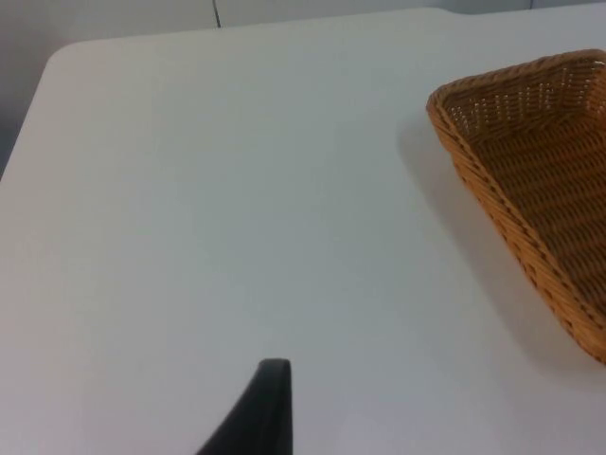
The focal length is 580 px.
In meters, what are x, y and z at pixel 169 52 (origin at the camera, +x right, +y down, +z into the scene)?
(-0.167, -0.228, 0.717)

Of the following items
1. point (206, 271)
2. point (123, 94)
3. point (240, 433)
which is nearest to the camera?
point (240, 433)

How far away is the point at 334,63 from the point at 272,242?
267mm

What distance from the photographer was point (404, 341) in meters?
0.44

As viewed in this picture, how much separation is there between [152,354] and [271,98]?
0.32 metres

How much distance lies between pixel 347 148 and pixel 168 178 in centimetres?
18.0

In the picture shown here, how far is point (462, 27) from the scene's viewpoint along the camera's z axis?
692 mm

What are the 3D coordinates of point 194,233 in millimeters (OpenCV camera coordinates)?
(-101, -4, 525)

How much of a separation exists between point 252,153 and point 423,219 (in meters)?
0.19

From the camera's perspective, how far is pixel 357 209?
1.726 ft

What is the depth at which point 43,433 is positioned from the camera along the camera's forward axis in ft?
1.37

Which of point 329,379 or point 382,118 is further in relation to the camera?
point 382,118

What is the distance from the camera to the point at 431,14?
0.72m

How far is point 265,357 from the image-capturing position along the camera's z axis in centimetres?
43.9

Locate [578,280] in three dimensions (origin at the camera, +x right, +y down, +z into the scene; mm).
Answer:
(207, 32, 446)

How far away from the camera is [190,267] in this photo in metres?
0.50

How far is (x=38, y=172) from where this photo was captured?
23.49 inches

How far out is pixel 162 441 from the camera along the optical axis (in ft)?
1.33

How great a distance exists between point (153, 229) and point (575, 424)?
14.64 inches

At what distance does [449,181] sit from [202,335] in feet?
0.86

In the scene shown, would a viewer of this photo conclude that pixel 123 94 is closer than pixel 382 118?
No

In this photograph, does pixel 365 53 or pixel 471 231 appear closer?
pixel 471 231

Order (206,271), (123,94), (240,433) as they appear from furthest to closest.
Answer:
(123,94), (206,271), (240,433)
